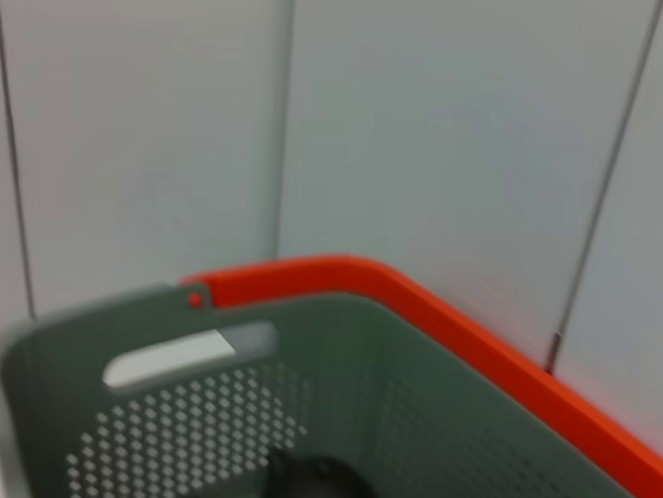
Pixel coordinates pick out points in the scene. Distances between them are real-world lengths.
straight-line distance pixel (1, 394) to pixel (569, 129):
30.8 cm.
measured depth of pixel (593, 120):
37.2 cm.
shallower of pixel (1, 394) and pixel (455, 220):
Pixel (1, 394).
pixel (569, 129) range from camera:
38.6 cm.
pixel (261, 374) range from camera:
48.9 cm.
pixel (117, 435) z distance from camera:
44.8 cm.
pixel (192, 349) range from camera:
68.7 cm.
